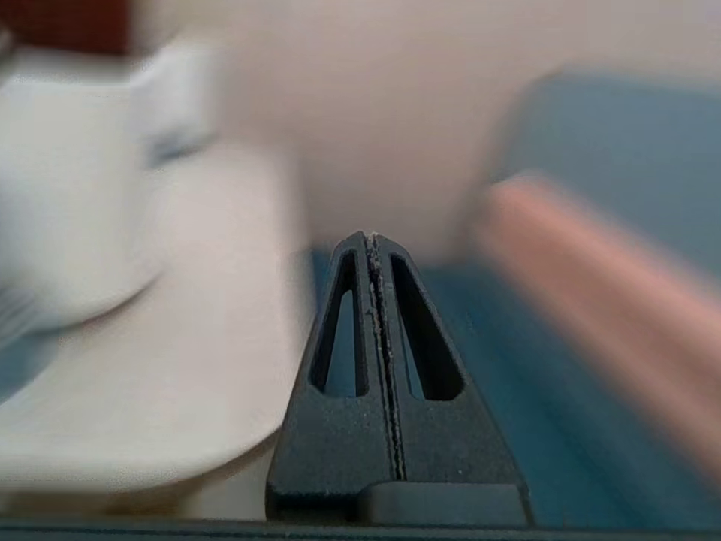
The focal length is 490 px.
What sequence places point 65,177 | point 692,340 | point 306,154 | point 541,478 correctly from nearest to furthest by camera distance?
point 65,177 → point 692,340 → point 541,478 → point 306,154

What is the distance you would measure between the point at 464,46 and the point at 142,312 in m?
1.233

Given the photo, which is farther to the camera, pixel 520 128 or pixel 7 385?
pixel 520 128

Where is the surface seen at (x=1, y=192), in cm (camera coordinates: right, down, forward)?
(-28.4, -6.1, 35.5)

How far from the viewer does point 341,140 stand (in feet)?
4.666

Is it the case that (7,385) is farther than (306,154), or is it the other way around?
(306,154)

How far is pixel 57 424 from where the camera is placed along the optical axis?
13.43 inches

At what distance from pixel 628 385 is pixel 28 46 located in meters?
0.946

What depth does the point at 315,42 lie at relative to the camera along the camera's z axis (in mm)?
1290

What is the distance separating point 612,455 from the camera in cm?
86.3

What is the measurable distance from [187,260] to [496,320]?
986 millimetres

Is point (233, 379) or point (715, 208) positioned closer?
point (233, 379)

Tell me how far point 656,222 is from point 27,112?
1002mm

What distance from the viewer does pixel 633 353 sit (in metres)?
0.848

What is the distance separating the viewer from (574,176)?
1.197 m

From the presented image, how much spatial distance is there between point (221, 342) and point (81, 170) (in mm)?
206

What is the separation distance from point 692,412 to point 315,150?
1083 mm

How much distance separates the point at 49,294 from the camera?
1.335ft

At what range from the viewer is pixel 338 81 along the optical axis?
1348 millimetres

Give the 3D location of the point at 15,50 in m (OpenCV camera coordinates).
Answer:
(-0.257, -0.164, 0.335)

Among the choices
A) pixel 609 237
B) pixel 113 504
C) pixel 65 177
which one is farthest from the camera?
pixel 609 237

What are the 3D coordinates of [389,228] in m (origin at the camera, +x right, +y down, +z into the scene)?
(0.086, -0.133, 1.561)

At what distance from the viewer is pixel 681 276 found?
2.750ft
